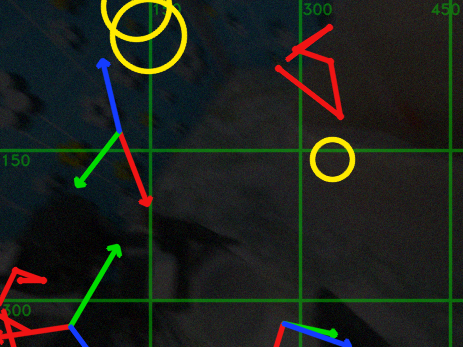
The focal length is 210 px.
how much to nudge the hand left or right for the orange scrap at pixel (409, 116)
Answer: 0.276 m right
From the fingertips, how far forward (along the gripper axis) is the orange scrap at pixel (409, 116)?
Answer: 0.245 m
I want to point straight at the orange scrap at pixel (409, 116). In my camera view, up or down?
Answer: up
